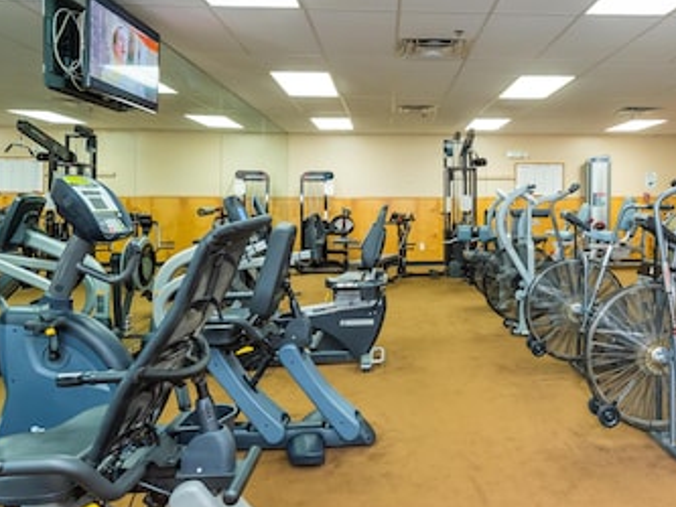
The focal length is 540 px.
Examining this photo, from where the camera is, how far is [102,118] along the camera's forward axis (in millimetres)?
5742

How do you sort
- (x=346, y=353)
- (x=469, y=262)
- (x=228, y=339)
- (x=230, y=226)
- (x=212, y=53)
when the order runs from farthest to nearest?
1. (x=469, y=262)
2. (x=212, y=53)
3. (x=346, y=353)
4. (x=228, y=339)
5. (x=230, y=226)

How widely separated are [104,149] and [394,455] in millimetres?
4528

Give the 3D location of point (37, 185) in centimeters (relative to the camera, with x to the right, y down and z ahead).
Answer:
(-274, -69, 561)

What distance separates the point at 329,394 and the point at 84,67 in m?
2.50

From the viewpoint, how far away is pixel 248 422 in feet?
9.97

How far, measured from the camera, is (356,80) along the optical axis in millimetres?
5838

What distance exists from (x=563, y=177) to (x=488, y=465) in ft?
27.8

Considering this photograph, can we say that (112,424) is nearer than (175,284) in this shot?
Yes

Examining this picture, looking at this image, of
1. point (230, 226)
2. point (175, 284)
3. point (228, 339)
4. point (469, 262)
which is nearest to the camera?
point (230, 226)

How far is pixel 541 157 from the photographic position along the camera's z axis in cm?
979

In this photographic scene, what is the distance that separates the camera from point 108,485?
1334 mm

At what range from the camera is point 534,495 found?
2285 millimetres

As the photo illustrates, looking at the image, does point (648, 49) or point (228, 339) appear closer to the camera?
point (228, 339)

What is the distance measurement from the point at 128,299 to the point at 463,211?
498 cm

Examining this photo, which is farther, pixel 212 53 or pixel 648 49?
pixel 212 53

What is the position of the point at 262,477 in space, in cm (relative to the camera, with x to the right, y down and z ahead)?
(-30, 100, 266)

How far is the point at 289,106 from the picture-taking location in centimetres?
752

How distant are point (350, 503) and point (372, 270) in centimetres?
206

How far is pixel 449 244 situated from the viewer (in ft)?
26.6

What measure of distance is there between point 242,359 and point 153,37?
2769 millimetres

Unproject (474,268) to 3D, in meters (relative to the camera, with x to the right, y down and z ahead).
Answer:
(1.86, 0.19, 7.00)

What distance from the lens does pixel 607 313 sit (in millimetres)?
2689
